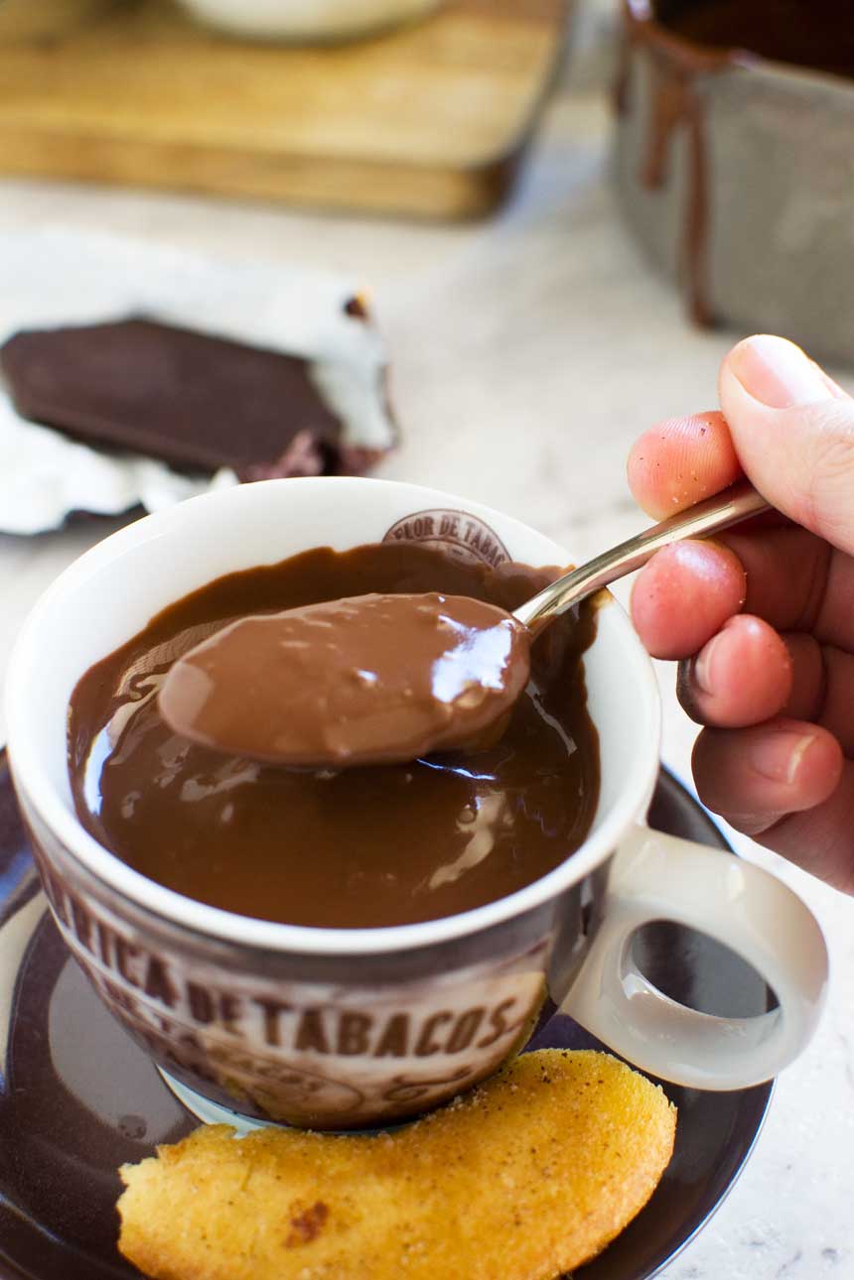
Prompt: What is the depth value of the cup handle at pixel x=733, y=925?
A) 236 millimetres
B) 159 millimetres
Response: A)

